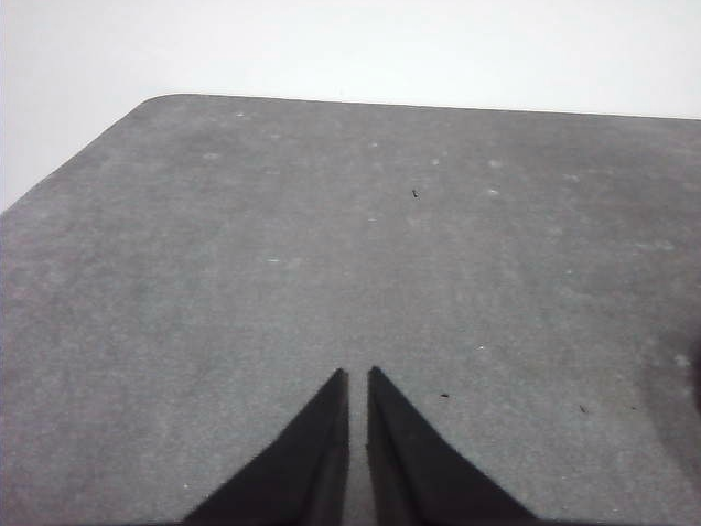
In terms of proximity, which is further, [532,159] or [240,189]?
[532,159]

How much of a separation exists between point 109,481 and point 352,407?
0.380 feet

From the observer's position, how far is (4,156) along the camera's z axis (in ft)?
2.44

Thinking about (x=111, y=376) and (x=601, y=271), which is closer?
(x=111, y=376)

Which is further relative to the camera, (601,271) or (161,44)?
(161,44)

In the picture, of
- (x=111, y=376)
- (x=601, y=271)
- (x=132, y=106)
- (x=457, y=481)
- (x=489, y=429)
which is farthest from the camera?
(x=132, y=106)

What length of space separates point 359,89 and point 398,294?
0.43 m

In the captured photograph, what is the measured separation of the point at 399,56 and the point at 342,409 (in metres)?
0.64

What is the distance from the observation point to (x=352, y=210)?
0.44m

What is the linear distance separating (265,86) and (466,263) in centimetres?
44.3

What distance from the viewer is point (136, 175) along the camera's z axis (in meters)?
0.48

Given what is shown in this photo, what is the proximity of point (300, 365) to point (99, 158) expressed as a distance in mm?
360

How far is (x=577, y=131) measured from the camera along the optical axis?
0.64 m

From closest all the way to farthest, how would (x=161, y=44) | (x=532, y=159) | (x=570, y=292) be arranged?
(x=570, y=292) → (x=532, y=159) → (x=161, y=44)

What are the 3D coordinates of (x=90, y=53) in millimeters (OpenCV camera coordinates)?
(-341, -275, 666)

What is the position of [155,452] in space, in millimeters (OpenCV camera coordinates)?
(-91, 89, 238)

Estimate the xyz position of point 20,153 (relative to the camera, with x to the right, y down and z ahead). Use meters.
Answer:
(-0.481, -0.159, 0.742)

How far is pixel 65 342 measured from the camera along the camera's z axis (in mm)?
295

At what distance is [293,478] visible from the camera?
77 millimetres

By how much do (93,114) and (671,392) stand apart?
747 mm

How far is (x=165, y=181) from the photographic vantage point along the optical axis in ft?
1.56

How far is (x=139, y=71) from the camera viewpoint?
0.68m

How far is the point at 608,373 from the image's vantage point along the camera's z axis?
0.29 metres
